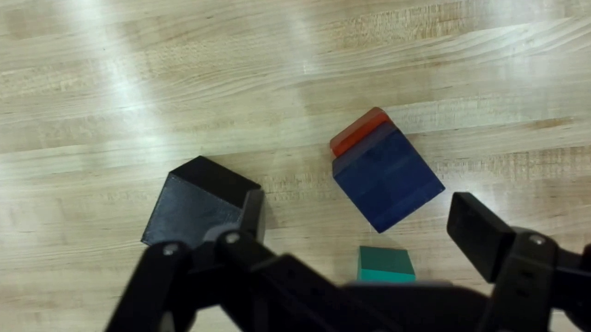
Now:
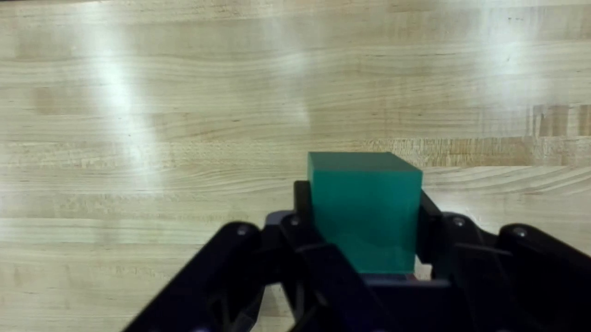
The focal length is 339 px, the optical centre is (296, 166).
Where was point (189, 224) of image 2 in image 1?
[175, 138]
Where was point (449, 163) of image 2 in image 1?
[438, 34]
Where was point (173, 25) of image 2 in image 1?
out of view
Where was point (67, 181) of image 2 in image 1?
[49, 108]
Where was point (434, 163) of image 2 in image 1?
[421, 35]
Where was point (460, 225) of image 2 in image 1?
on the gripper
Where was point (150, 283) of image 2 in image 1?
[143, 207]
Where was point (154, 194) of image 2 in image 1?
[136, 110]
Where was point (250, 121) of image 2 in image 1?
[223, 16]
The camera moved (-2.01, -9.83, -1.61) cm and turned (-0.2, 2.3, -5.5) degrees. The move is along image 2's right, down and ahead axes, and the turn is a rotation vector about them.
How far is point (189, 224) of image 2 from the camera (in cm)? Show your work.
Same point in image 1: (175, 138)
Lens distortion: small
With the camera's turn undone = (175, 138) rotated by (0.2, -2.3, 5.5) degrees = (163, 124)
Parallax in y = 124 - 224 = -100 px
Pixels from centre = 124 - 166 = -42 px
Depth = (focal length * move down - pixels from centre * move ahead) / parallax = (339 * (-9.83) - (-42) * (-1.61)) / (-100) = (-3332.37 - 67.62) / (-100) = -3399.99 / (-100) = 34.0 cm
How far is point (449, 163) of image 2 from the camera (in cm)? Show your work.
Same point in image 1: (438, 34)
Lens distortion: small
With the camera's turn undone = (438, 34) rotated by (0.2, -2.3, 5.5) degrees = (434, 48)
Parallax in y = 48 - 163 = -115 px
Pixels from centre = 48 - 166 = -118 px
Depth = (focal length * move down - pixels from centre * move ahead) / parallax = (339 * (-9.83) - (-118) * (-1.61)) / (-115) = (-3332.37 - 189.98) / (-115) = -3522.35 / (-115) = 30.6 cm
